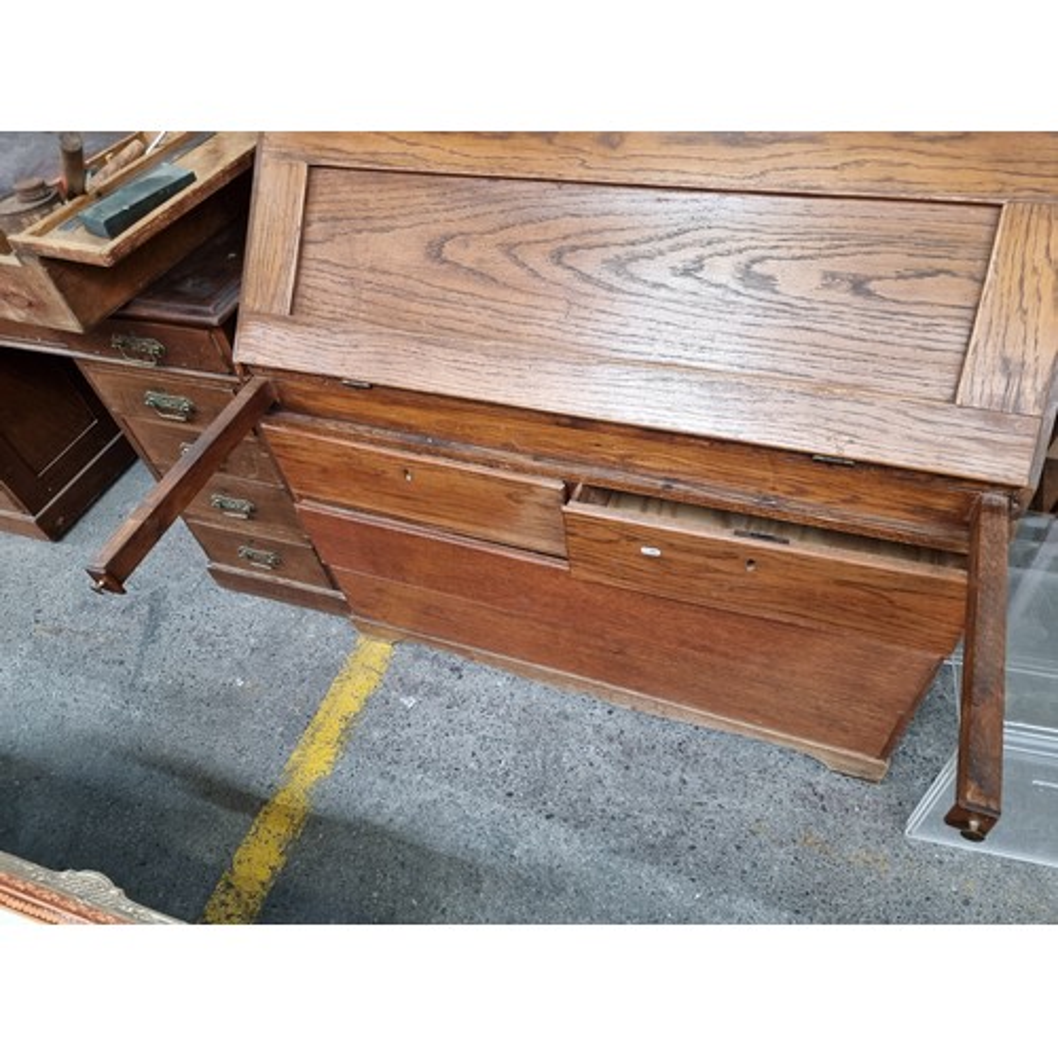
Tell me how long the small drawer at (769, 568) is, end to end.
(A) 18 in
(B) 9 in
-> A
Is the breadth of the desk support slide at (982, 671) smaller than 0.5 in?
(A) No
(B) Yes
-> A
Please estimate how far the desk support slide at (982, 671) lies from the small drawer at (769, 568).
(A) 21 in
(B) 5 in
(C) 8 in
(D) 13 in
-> D
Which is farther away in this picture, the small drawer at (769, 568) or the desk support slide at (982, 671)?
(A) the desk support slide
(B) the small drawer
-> B
